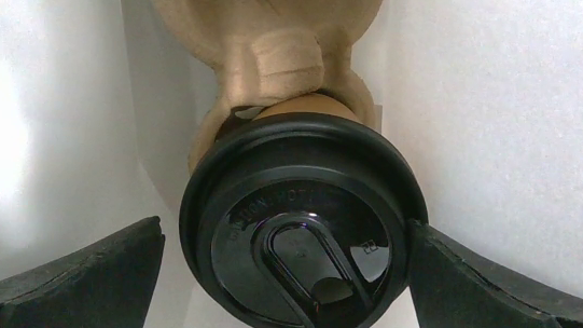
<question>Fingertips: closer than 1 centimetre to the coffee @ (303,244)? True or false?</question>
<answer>False.</answer>
